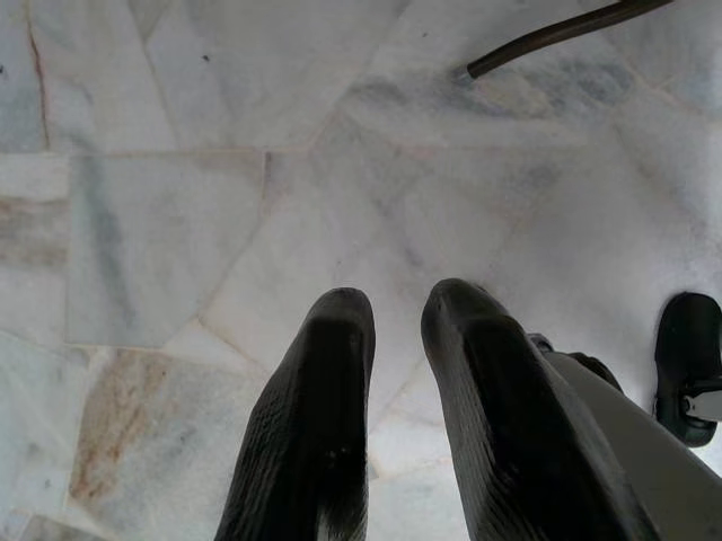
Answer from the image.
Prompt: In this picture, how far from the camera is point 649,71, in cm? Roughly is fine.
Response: Approximately 63 centimeters.

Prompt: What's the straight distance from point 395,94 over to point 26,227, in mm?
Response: Close to 694 millimeters.

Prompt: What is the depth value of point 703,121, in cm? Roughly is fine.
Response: About 62 centimeters from the camera.

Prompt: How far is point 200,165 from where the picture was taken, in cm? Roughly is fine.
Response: Point 200,165 sits about 74 centimeters away.

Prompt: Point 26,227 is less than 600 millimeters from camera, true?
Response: No

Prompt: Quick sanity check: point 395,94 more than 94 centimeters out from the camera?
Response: No

